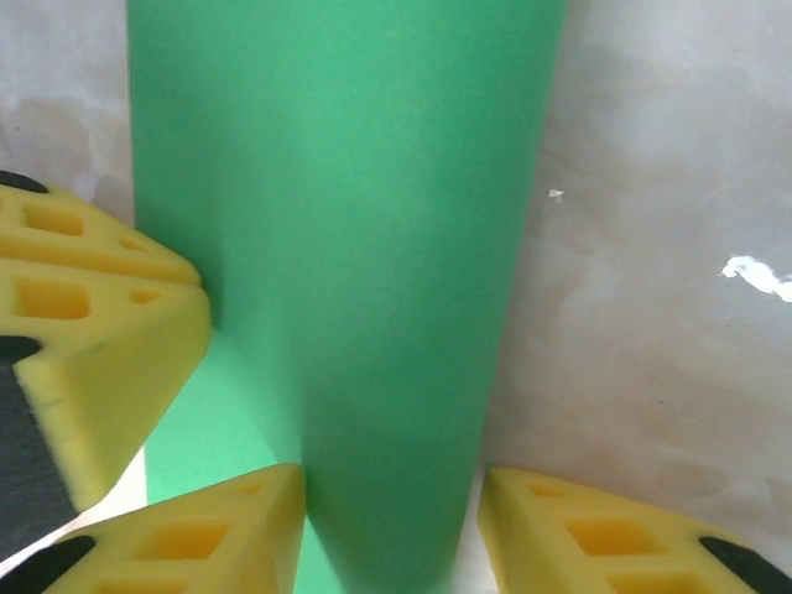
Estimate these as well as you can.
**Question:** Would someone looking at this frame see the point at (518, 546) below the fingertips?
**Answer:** Yes.

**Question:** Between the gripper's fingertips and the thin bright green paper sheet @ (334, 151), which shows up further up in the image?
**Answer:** The thin bright green paper sheet @ (334, 151) is further up in the image.

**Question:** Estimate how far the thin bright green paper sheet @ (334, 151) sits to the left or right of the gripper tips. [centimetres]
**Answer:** 1.1 centimetres to the left or so.

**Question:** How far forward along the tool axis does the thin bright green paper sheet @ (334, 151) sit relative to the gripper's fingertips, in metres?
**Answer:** 0.015 metres from the fingertips.

